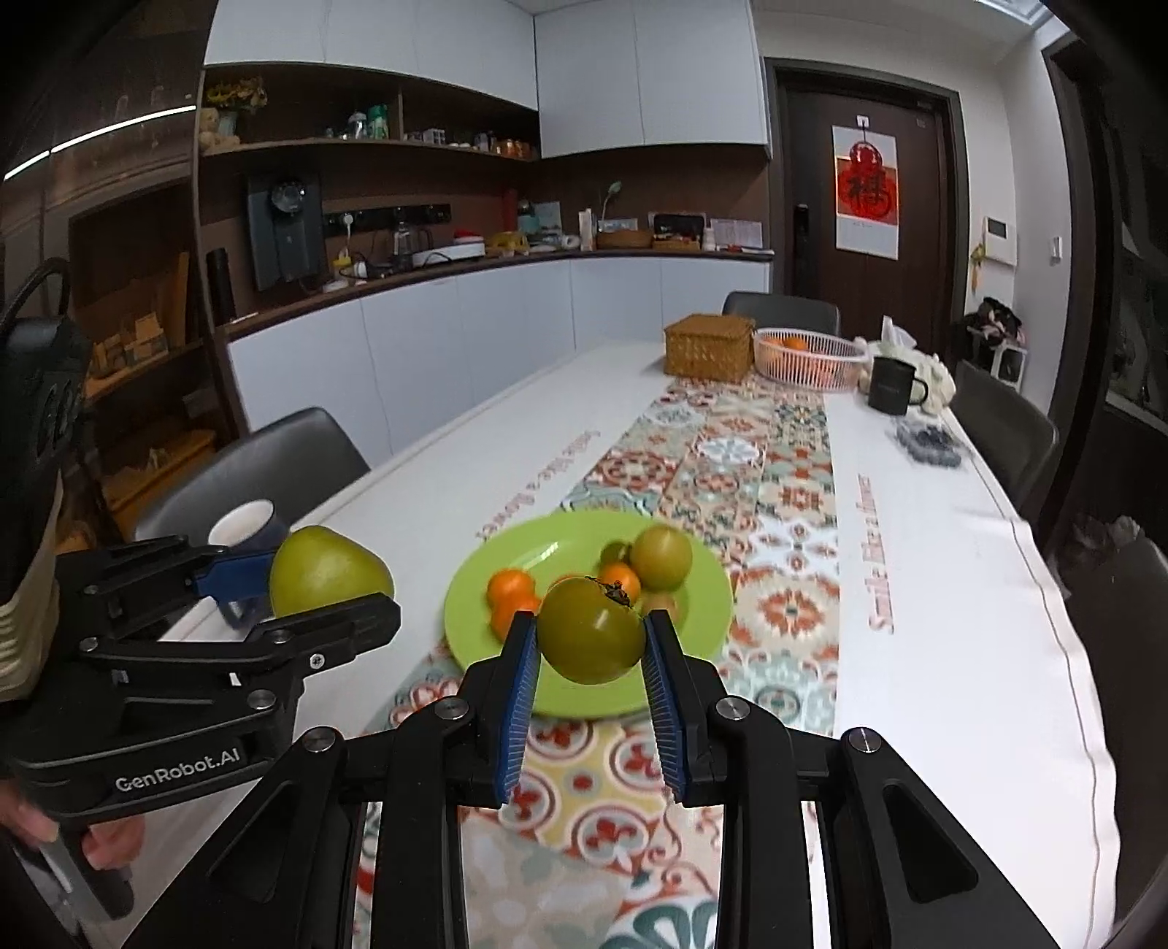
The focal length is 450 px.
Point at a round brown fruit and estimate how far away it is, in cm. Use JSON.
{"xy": [663, 555], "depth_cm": 33.2}
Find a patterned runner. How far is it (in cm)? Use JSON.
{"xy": [590, 858], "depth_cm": 18.4}
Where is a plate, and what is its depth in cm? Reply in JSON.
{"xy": [566, 542], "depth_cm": 40.5}
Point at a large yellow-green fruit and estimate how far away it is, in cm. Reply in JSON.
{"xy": [318, 568], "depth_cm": 12.7}
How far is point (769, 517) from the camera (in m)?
0.438
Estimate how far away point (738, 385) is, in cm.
80.2
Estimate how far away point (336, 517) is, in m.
0.487
